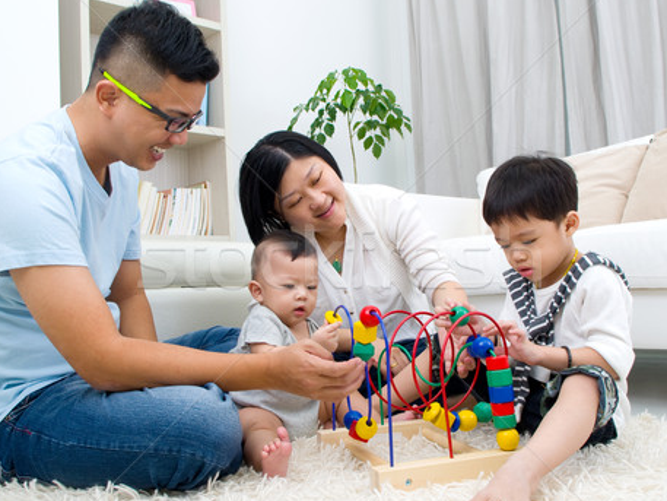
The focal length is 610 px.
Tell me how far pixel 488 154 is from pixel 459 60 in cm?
51

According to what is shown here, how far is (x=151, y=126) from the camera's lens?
0.90m

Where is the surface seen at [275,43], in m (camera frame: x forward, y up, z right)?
(2.97, 1.00, -0.28)

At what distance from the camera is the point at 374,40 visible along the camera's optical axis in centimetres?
337

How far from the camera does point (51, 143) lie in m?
0.88

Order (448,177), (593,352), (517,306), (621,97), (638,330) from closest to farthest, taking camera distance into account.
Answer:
(593,352) < (517,306) < (638,330) < (621,97) < (448,177)

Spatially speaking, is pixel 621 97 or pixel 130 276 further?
pixel 621 97

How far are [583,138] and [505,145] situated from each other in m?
0.33

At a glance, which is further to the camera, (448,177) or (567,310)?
(448,177)

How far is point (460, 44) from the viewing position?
2.98 metres

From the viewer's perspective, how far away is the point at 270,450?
0.88m

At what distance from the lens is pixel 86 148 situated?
3.06 ft

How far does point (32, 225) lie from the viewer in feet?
2.55

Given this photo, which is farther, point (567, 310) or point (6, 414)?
point (567, 310)

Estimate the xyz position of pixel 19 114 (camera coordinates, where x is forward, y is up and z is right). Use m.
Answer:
(1.71, 0.37, -0.87)

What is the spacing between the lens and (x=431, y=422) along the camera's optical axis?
1.08 metres

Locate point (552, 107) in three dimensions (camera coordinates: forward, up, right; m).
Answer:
(2.55, 0.59, 0.91)

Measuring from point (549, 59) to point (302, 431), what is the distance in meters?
2.05

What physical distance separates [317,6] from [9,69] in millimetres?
1802

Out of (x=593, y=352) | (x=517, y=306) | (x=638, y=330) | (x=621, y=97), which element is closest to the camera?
(x=593, y=352)

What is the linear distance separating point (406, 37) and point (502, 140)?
1024 millimetres

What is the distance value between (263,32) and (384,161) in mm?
893

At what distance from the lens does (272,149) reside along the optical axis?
1.26 m
